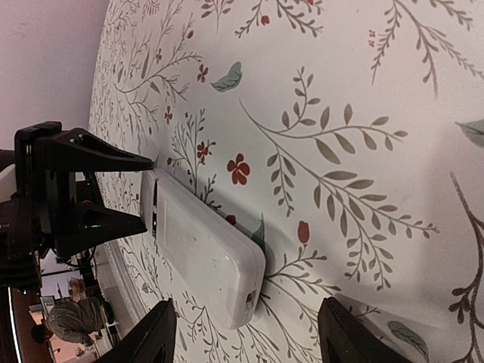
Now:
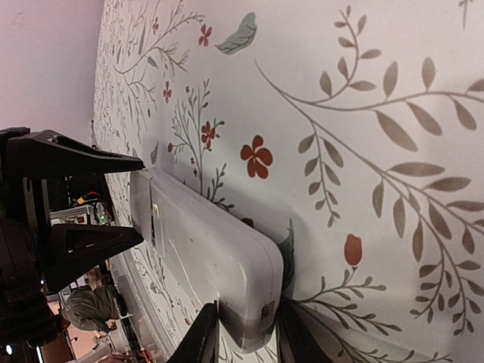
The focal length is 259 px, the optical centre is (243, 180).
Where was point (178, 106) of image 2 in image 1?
[178, 127]
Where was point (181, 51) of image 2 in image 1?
[181, 82]
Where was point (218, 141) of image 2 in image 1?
[211, 157]
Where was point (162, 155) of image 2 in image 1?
[161, 166]
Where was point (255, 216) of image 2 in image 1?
[237, 213]
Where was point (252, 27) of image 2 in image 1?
[239, 74]
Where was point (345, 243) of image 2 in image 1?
[298, 228]
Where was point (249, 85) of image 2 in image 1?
[234, 117]
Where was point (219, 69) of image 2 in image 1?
[213, 102]
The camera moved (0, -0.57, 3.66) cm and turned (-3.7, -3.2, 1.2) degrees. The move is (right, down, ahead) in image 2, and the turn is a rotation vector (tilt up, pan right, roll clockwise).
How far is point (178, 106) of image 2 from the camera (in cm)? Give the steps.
In image 1: (178, 127)
Lens distortion: small
With the camera's turn undone = (178, 127) rotated by (3.7, 3.2, -1.2) degrees = (191, 111)
Disparity in x = 191 − 178 = 13 px
Pixels from centre = 191 − 243 = -52 px
Depth = (focal length × move right − pixels from centre × move ahead) / disparity = (259 × 0 − (-52) × 3.66) / 13 = (0 − (-190.32)) / 13 = 190.32 / 13 = 14.6 cm
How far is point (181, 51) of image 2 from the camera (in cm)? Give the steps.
In image 1: (181, 82)
Lens distortion: too large to triangulate
Depth ≈ 13.4 cm
